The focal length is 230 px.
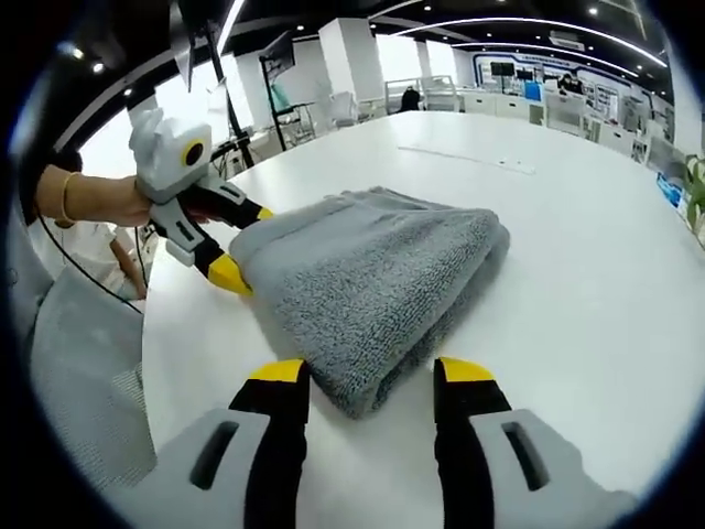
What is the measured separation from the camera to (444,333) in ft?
0.457

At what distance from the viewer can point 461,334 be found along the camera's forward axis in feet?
0.447

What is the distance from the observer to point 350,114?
2.879m

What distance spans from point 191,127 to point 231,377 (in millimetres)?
215

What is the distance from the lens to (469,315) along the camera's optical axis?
14.4 centimetres

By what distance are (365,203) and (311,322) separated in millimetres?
134

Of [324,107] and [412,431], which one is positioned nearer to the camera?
[412,431]

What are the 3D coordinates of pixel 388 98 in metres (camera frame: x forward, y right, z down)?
(2.508, 0.315, -2.057)

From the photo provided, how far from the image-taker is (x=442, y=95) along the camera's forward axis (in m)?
2.200

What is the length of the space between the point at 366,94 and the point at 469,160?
434.3cm

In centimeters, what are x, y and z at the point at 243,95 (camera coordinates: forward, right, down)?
(327.3, -234.9, -315.8)

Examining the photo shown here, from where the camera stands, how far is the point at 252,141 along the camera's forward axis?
1834 millimetres

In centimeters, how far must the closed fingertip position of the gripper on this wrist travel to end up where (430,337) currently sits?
3.1

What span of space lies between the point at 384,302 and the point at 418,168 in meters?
0.312

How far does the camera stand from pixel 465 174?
0.312m

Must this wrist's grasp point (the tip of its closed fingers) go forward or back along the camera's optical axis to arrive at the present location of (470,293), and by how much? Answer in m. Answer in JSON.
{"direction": "forward", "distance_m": 0.028}

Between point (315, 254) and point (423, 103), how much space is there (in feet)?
9.739

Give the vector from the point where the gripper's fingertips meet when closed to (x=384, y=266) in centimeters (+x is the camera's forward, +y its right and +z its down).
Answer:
(0.4, 0.1, -5.0)

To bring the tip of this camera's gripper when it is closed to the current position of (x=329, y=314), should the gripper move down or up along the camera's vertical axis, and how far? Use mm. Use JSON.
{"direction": "up", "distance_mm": 26}

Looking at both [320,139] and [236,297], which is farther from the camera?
[320,139]

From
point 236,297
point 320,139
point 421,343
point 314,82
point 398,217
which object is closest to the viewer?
point 421,343

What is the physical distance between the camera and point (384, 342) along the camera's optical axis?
0.098m

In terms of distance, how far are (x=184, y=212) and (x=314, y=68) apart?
17.531 ft

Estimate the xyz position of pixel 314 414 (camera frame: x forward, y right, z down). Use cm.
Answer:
(11.4, -3.0, 9.5)

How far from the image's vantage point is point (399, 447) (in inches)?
3.60

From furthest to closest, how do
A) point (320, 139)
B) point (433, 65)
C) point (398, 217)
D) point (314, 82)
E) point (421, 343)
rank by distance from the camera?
point (433, 65)
point (314, 82)
point (320, 139)
point (398, 217)
point (421, 343)

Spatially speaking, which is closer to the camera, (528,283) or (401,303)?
(401,303)
